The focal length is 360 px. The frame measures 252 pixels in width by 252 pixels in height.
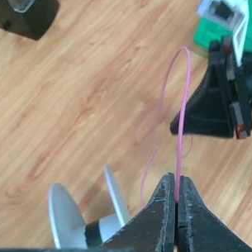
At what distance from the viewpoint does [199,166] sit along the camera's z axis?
55.7 cm

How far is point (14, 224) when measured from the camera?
0.56 metres

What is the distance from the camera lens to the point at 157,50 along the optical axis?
65.1cm

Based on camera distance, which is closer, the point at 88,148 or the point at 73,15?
the point at 88,148

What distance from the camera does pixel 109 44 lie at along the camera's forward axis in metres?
0.67

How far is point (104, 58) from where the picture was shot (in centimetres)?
65.6

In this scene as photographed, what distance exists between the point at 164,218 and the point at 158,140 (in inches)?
19.30

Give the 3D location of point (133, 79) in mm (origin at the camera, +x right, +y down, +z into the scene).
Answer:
(15, -80, 633)

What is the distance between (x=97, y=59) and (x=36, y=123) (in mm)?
154

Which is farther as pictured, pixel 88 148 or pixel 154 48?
pixel 154 48

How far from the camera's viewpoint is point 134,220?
0.313 feet

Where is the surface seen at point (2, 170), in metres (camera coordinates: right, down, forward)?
(-0.192, 0.071, 0.593)

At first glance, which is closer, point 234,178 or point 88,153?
point 234,178

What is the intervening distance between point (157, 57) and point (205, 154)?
0.652ft

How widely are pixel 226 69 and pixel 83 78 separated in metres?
0.34

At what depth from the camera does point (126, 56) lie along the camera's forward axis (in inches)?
25.73

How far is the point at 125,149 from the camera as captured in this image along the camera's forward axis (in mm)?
584
